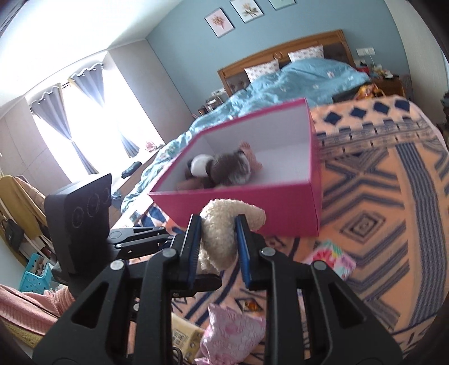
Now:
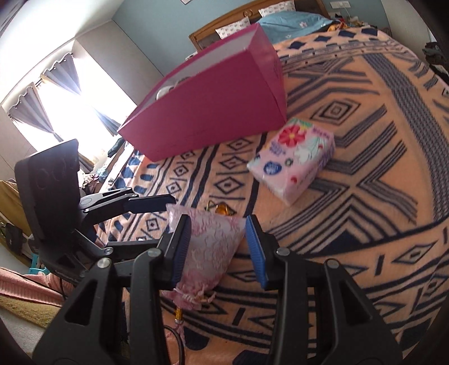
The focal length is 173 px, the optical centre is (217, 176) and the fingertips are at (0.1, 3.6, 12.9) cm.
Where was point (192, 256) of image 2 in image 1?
[228, 346]
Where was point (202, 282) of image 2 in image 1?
[234, 362]
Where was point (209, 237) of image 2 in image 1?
[244, 336]
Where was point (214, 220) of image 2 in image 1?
[249, 323]
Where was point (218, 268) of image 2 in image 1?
[246, 354]
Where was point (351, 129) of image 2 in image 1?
[371, 249]
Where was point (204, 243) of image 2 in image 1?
[240, 340]
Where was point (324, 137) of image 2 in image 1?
[348, 268]
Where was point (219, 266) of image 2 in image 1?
[247, 352]
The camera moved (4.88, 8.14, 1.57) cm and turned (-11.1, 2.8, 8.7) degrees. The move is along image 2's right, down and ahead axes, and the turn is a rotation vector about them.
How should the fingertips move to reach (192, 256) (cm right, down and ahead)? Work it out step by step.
Same point in image 1: (228, 346)
Lens distortion: too large to triangulate
Depth by eye ≈ 12.1 cm
Right of the camera ≈ -1.9 cm
Down from the camera ≈ 6.1 cm
From the fingertips = (right, down, depth) − fingertips = (-1.9, 6.1, 12.1) − (0.1, 3.6, 12.9) = (-2.0, 2.5, -0.8) cm
Between the fingers? no
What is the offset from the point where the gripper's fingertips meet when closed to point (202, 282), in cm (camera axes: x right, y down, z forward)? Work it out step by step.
Same point in image 1: (234, 362)
Lens distortion: too large to triangulate
Depth by eye ≈ 11.6 cm
Right of the camera ≈ -1.1 cm
Down from the camera ≈ 8.3 cm
From the fingertips = (right, down, depth) − fingertips = (-1.1, 8.3, 11.6) − (0.1, 3.6, 12.9) = (-1.2, 4.7, -1.3) cm
Between the fingers? no
